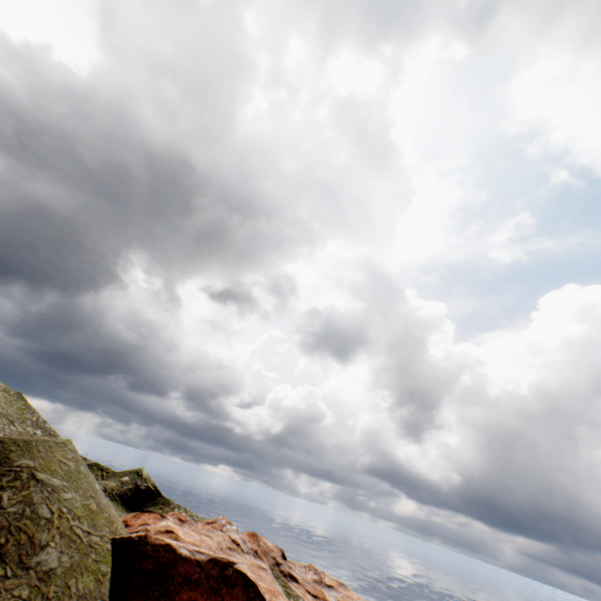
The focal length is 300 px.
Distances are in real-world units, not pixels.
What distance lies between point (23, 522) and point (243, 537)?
922 inches

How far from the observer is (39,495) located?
20.0m

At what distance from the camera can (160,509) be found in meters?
38.7

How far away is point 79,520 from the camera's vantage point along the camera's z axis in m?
21.2

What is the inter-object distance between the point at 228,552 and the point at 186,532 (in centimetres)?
511

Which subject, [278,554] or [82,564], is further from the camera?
[278,554]

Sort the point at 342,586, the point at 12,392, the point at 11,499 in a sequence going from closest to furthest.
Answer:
1. the point at 11,499
2. the point at 342,586
3. the point at 12,392

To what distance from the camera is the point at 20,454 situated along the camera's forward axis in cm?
2183

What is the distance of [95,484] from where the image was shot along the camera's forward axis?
26.2m

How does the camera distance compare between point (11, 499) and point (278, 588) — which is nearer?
point (11, 499)

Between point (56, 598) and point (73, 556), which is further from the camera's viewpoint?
point (73, 556)

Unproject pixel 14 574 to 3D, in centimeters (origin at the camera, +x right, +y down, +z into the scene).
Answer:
(-1543, 1477, 1622)

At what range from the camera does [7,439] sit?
923 inches

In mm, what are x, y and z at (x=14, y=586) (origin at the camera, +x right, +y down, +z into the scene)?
(-15032, 15032, 15797)

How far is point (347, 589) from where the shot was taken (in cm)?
4197

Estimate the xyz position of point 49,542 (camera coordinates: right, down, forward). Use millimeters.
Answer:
(-15360, 14786, 18375)

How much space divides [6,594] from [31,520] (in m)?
3.93

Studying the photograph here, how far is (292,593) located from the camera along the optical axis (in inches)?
1323

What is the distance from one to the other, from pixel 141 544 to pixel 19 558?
7.91m

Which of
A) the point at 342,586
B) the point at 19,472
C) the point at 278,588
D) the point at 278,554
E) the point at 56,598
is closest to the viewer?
the point at 56,598

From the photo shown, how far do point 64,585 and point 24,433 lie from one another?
37.4 meters

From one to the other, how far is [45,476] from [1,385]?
46.7m

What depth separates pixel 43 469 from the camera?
22.2 metres
